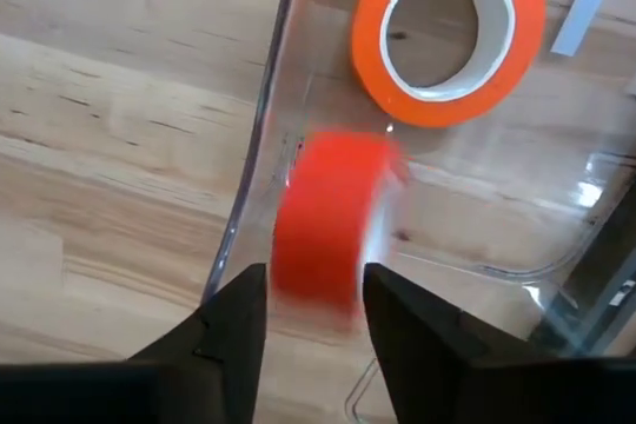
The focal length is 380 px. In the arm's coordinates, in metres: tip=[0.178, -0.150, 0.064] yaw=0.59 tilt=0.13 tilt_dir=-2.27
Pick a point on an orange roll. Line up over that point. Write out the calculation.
Orange roll: at (448, 53)
Where the gripper would land: (320, 277)
Gap right in the image ~ 0.046 m
Gap up in the image ~ 0.060 m
Image right, in the arm's axes = (cos(yaw), sin(yaw)) = (cos(0.59), sin(0.59)) = (0.831, 0.556)
Image up, in the arm's axes = (-sin(yaw), cos(yaw)) = (-0.556, 0.831)
Move = gap right * image right + gap up * image up = 0.046 * (0.831, 0.556) + 0.060 * (-0.556, 0.831) = (0.005, 0.075) m
Target = tip + move = (0.178, -0.150) + (0.005, 0.075) = (0.183, -0.075) m
Distance to move = sqrt(0.005**2 + 0.075**2) = 0.075 m
Lined up to begin with (within 0.02 m)? 0.075 >= 0.02, so no
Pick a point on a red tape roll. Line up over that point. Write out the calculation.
Red tape roll: at (330, 224)
Where the gripper would land: (320, 277)
Gap right in the image ~ 0.002 m
Gap up in the image ~ 0.018 m
Image right, in the arm's axes = (cos(yaw), sin(yaw)) = (cos(0.59), sin(0.59)) = (0.831, 0.556)
Image up, in the arm's axes = (-sin(yaw), cos(yaw)) = (-0.556, 0.831)
Move = gap right * image right + gap up * image up = 0.002 * (0.831, 0.556) + 0.018 * (-0.556, 0.831) = (-0.008, 0.016) m
Target = tip + move = (0.178, -0.150) + (-0.008, 0.016) = (0.170, -0.134) m
Distance to move = sqrt((-0.008)**2 + 0.016**2) = 0.018 m
Lined up to begin with (within 0.02 m)? 0.018 < 0.02, so yes
